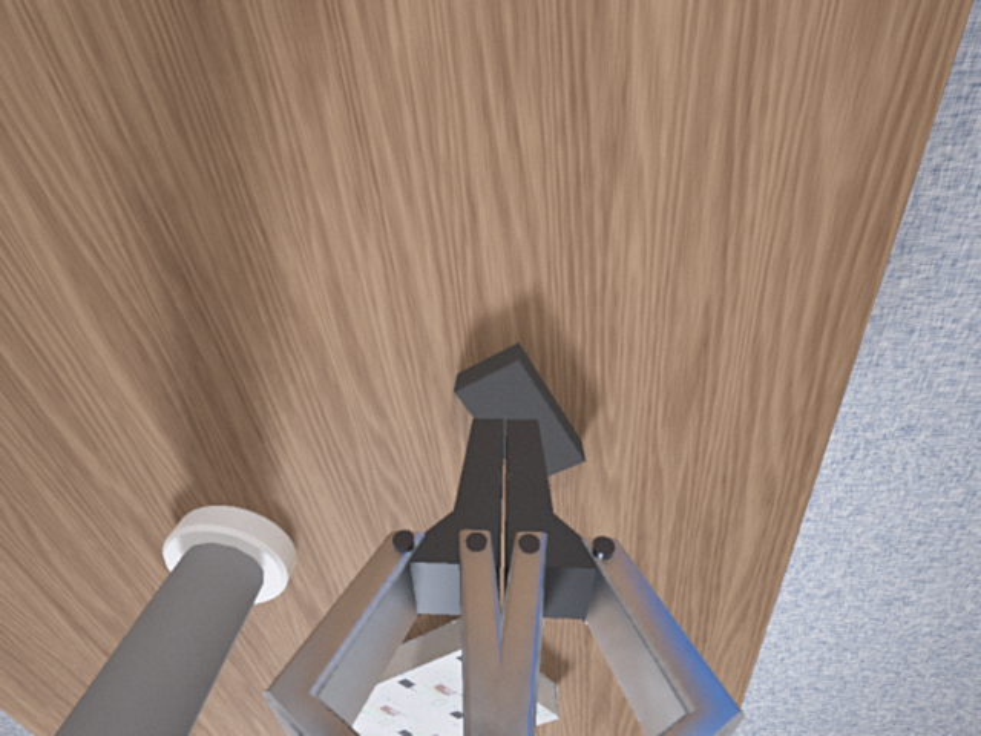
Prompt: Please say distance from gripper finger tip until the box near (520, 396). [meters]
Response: approx. 0.11 meters

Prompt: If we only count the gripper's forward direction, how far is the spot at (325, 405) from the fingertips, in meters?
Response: approx. 0.12 meters

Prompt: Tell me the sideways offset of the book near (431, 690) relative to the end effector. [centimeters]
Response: 6 centimeters to the left

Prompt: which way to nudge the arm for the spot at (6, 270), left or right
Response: left

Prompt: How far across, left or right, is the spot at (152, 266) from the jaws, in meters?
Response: 0.19 meters to the left

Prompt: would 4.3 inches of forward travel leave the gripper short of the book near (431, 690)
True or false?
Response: false

